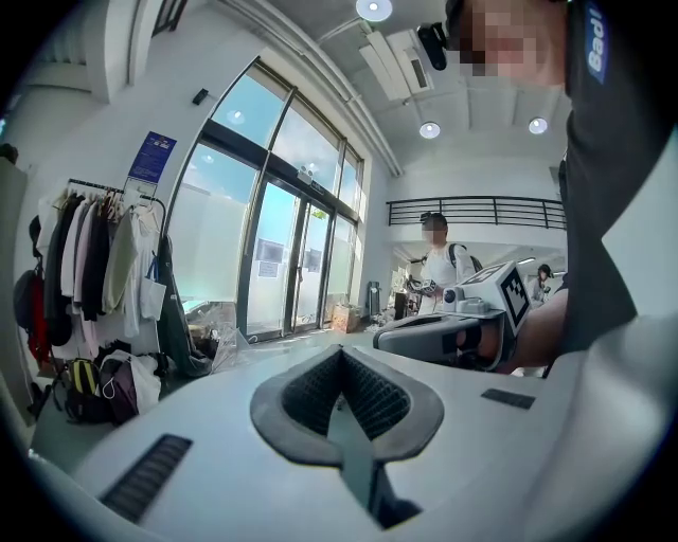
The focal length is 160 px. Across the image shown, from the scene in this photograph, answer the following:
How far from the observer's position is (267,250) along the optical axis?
7.401 ft

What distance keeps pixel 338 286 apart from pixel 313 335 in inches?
51.28

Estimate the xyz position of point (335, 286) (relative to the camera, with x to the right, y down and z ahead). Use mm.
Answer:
(-139, 430, 3676)

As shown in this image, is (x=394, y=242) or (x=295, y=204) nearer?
(x=295, y=204)

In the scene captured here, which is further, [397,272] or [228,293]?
[397,272]

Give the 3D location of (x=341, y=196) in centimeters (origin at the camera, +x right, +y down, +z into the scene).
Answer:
(0.8, -171.5, 363.4)

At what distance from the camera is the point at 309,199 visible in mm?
2834

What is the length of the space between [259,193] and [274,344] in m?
2.25

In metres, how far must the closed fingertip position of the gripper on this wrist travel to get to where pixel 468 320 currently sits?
0.12

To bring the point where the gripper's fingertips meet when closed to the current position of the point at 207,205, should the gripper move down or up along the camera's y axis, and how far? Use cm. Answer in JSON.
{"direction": "up", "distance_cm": 80.8}

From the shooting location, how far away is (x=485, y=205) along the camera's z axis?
3.40 m

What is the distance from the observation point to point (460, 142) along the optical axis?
3667 mm

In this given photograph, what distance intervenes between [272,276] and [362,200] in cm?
317.7

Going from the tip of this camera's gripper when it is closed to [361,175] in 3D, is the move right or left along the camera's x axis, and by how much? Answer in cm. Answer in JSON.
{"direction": "right", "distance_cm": 58.6}

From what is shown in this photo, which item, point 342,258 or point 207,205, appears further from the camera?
point 342,258

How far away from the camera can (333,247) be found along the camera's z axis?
3.48 meters

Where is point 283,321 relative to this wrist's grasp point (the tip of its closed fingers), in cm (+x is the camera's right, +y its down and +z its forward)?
(-98.2, 84.8, 241.8)

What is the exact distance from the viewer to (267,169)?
204.4cm

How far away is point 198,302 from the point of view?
1553 millimetres

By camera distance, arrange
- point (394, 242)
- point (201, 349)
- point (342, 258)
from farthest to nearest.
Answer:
point (394, 242)
point (342, 258)
point (201, 349)

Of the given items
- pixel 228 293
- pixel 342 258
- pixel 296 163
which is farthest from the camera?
pixel 342 258

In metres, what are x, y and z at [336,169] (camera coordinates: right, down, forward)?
(-0.118, -2.340, 3.460)

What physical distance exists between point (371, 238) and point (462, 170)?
3.62m

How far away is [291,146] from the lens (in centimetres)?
238.8

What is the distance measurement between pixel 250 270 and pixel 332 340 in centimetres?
184.7

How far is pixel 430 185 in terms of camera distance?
430.3 cm

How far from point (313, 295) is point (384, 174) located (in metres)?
4.56
